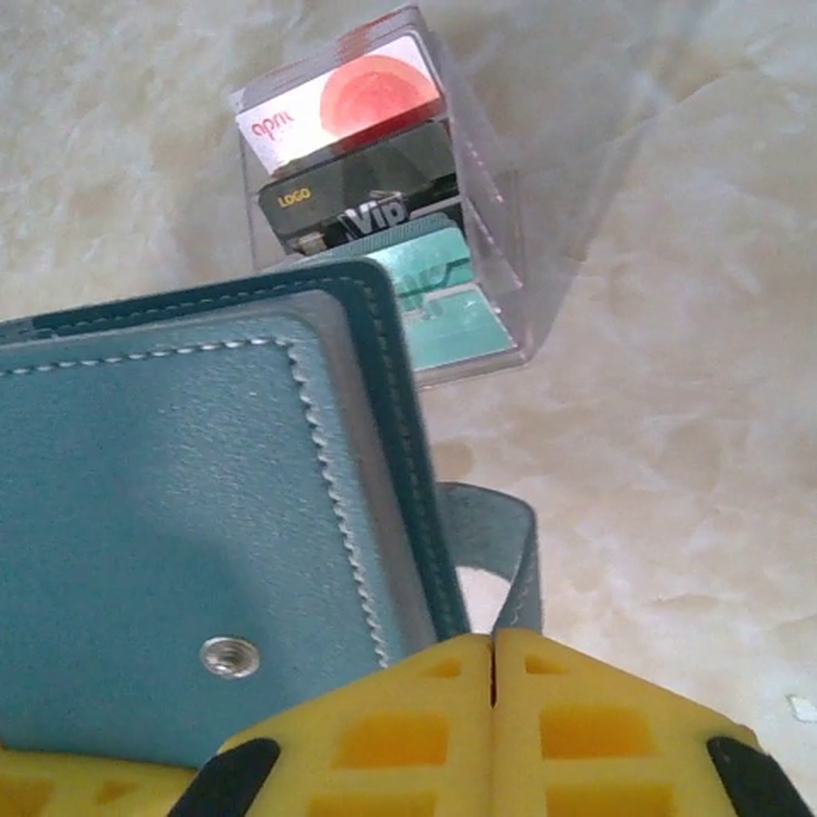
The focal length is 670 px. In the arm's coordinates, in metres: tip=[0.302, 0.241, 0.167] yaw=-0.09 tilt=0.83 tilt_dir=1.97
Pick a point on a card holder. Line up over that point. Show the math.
Card holder: at (143, 528)
Where the gripper would land: (693, 623)
Offset right in the picture ~ -0.038 m
Offset up in the picture ~ 0.019 m
Picture right, in the arm's axes = (cos(yaw), sin(yaw)) = (cos(-0.09), sin(-0.09)) = (0.996, -0.090)
Picture up, in the arm's axes = (-sin(yaw), cos(yaw)) = (0.090, 0.996)
Move = offset right * picture right + offset up * picture up = -0.038 * (0.996, -0.090) + 0.019 * (0.090, 0.996) = (-0.036, 0.022) m
New position = tip + move = (0.302, 0.241) + (-0.036, 0.022) = (0.266, 0.263) m
Distance to move = sqrt((-0.036)**2 + 0.022**2) = 0.042 m
Lined up before moving (within 0.02 m)? 0.042 >= 0.02, so no
